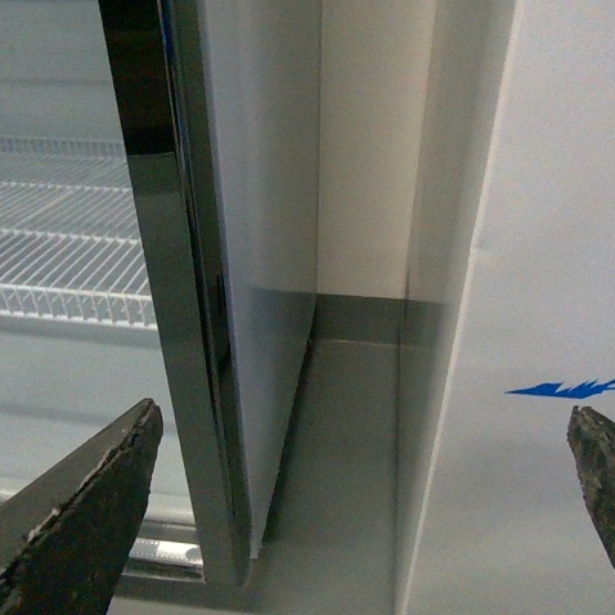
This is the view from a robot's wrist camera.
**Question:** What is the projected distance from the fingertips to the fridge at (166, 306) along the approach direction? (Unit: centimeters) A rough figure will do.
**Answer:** Close to 20 centimeters.

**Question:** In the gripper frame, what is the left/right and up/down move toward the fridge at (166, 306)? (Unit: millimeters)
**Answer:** Move the gripper 104 millimeters to the left and 88 millimeters down.

